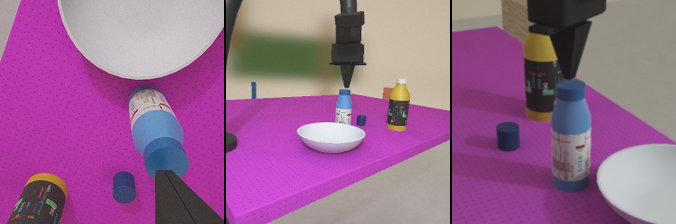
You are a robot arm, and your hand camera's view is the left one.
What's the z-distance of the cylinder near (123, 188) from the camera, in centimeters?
About 28.6 centimeters from the camera.
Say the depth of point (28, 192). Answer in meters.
It's about 0.283 meters away.
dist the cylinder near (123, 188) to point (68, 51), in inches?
Somewhere around 6.9 inches.
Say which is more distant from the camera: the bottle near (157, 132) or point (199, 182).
Looks like point (199, 182).
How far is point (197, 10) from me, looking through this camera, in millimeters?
219 millimeters or so.
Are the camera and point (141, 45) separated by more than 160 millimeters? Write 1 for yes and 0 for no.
1
